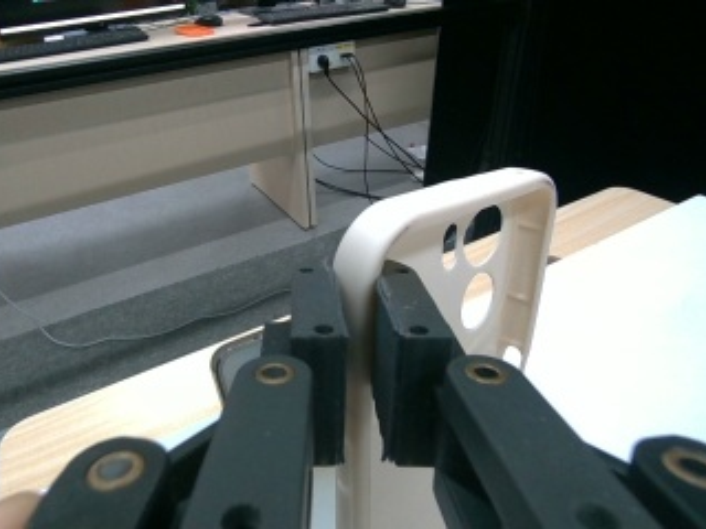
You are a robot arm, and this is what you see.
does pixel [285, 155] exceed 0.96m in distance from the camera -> Yep.
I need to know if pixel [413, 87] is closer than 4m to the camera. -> Yep.
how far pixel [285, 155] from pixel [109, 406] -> 1.45m.
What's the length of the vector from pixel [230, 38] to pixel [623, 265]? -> 0.90m.
